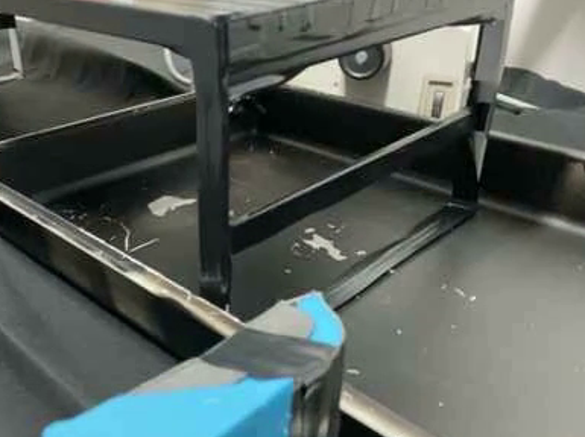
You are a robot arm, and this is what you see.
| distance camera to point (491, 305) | 34.7 centimetres |
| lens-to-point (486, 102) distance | 42.2 centimetres |
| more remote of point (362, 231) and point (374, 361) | point (362, 231) |
